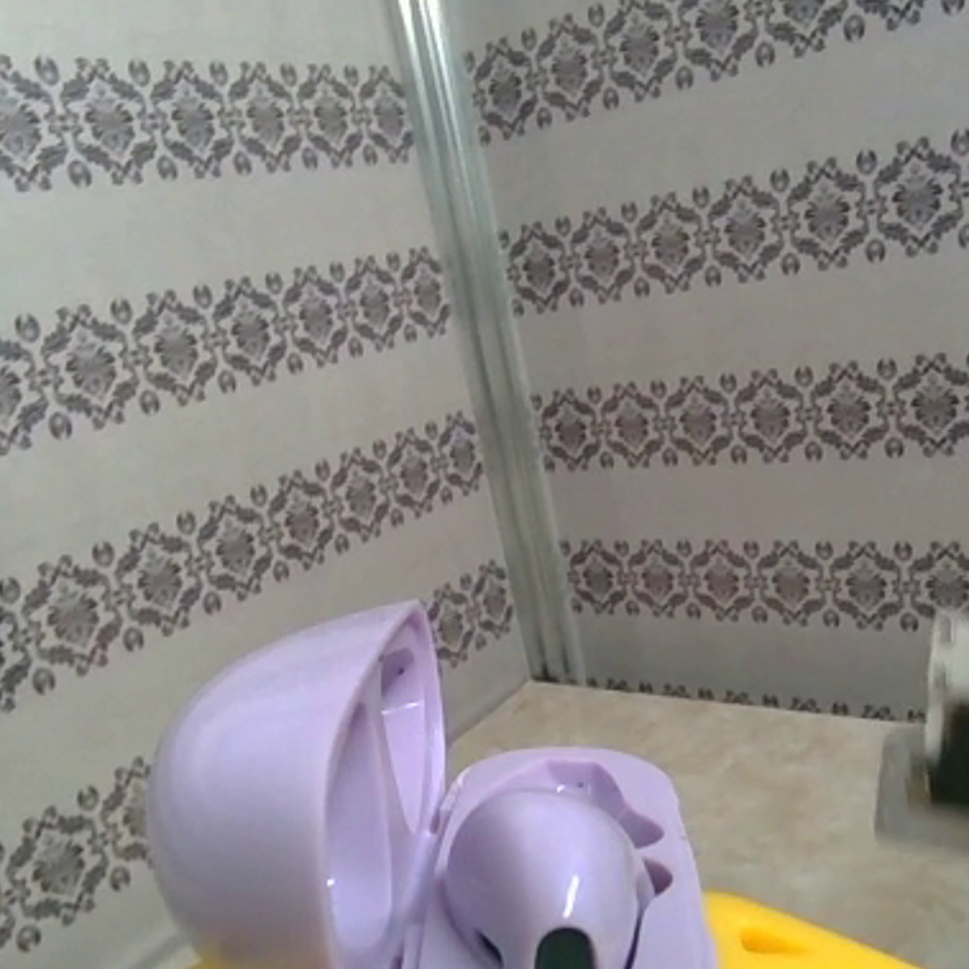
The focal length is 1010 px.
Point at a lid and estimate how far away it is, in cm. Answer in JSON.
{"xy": [297, 775], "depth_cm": 6.3}
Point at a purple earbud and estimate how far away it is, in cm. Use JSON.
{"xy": [548, 888], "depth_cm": 6.4}
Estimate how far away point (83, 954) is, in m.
0.591
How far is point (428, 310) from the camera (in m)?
0.814
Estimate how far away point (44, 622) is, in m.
0.572
